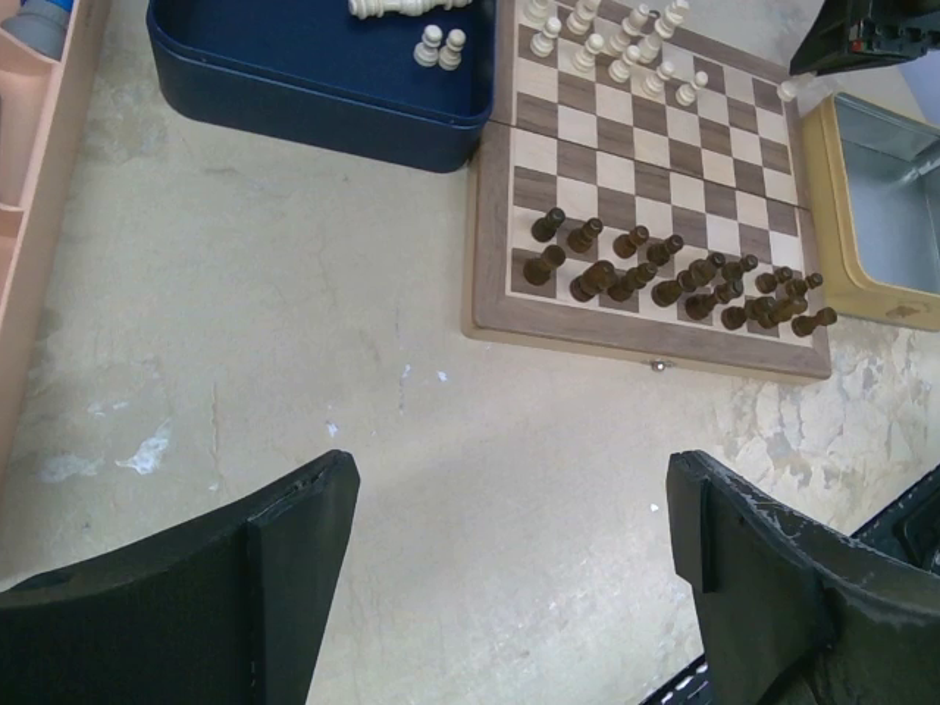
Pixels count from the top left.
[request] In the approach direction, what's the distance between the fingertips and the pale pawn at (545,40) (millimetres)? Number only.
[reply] 388
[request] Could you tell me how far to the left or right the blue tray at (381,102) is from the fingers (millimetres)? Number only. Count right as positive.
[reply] -89
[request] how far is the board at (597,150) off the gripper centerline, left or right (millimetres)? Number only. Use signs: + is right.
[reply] 39
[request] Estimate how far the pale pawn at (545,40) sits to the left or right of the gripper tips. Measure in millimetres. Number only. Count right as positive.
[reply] 3
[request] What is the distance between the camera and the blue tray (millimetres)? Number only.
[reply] 355
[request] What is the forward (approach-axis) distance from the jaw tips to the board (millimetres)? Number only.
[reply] 329
